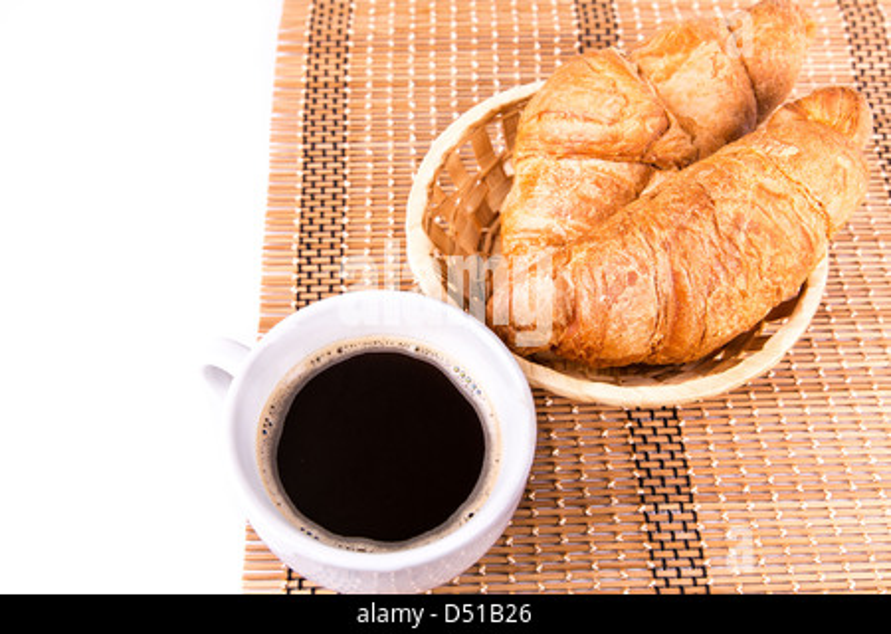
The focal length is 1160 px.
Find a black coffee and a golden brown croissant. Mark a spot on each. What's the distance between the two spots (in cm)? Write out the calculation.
Black coffee: at (377, 444), depth ≈ 40.4 cm
Golden brown croissant: at (699, 246), depth ≈ 43.7 cm
Offset in the image plane ≈ 14.0 cm
Depth offset = 43.7 − 40.4 = 3.3 cm
Distance = √(offset in the image plane² + depth offset²) = √(14.0² + 3.3²) = 14.4 cm
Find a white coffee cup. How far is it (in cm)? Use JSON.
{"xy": [359, 323], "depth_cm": 41.6}
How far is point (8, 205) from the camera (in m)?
0.56
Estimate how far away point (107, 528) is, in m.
0.47
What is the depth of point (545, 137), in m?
0.46
